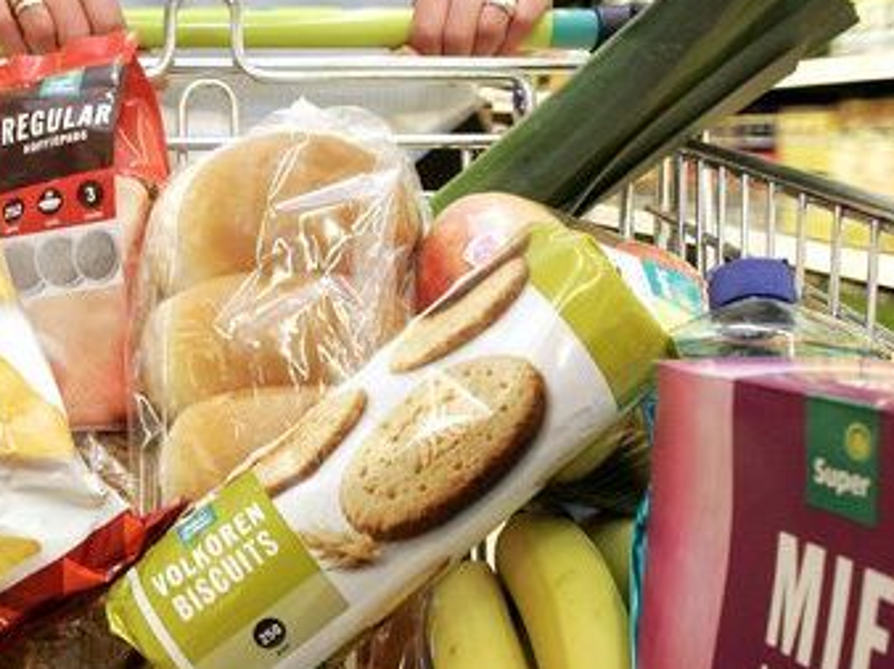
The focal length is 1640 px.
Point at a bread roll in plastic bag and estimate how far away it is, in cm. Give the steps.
Pixel: (265, 289)
Endpoints: (144, 495), (371, 115)
Size in the image = sqrt((371 - 144)**2 + (495 - 115)**2) = 443 px
Real size ~ 19.6 cm
Distance from the camera = focal length * real size / size in the image = 1640 * 19.6 / 443 = 72.6 cm
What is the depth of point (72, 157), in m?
0.764
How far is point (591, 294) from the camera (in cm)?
61.3
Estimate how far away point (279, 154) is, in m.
0.740
